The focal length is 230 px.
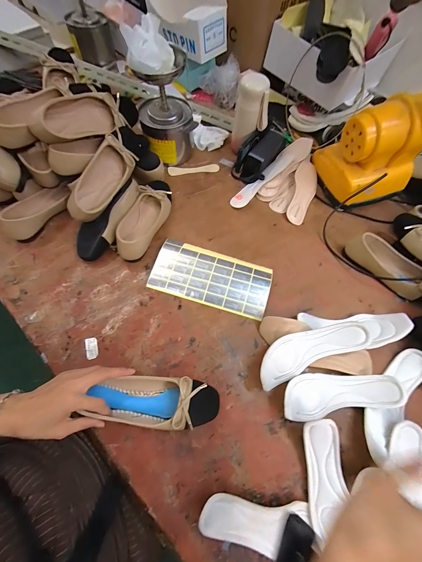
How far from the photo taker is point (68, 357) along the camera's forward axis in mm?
426

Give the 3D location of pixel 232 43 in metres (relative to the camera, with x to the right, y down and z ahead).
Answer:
(0.068, -0.739, 0.717)

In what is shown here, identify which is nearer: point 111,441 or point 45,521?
point 45,521

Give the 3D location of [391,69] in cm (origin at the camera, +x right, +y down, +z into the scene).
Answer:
(55.0, -64.7, 70.2)

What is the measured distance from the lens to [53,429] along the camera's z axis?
0.312m

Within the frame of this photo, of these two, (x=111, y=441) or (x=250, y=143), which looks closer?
(x=111, y=441)

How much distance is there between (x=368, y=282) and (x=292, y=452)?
0.380 metres

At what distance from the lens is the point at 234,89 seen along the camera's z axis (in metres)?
0.729

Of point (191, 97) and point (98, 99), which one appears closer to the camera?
point (98, 99)

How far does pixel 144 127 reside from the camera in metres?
0.570

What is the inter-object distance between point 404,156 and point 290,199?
25.8cm

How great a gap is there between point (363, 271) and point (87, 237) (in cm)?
62.6

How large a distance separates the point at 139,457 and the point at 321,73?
2.849ft

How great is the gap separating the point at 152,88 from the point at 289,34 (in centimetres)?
40.6

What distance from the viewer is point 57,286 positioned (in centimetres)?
48.8

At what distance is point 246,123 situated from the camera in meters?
0.599

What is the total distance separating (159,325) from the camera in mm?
458

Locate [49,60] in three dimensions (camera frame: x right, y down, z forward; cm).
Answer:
(-40.0, -54.8, 57.1)

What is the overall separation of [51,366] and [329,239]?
66.3 centimetres

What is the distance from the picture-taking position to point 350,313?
48.1cm

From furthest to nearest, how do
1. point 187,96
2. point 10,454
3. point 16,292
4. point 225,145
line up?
point 187,96
point 225,145
point 16,292
point 10,454

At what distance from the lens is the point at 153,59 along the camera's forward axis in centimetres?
44.7

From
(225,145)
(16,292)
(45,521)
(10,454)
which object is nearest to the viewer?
(45,521)
